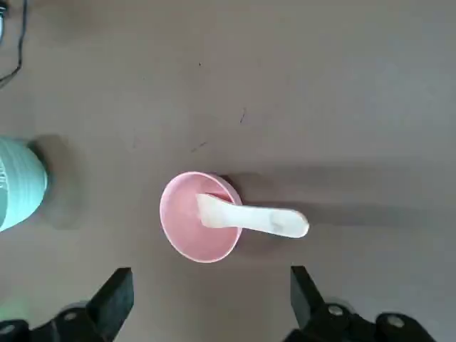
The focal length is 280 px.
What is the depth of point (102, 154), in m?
0.50
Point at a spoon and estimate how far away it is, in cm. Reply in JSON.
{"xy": [219, 213], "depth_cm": 35.6}
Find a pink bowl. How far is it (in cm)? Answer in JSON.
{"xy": [201, 244], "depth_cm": 38.0}
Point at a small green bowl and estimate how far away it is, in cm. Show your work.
Location: (23, 172)
Endpoints: (23, 143), (23, 219)
Span in pixels = 219 - 143 = 76 px
Real span: about 14.9 cm
Distance = focal length * real span / span in pixels = 280 * 14.9 / 76 = 54.9 cm
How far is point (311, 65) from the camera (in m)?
0.32
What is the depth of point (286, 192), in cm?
35.5
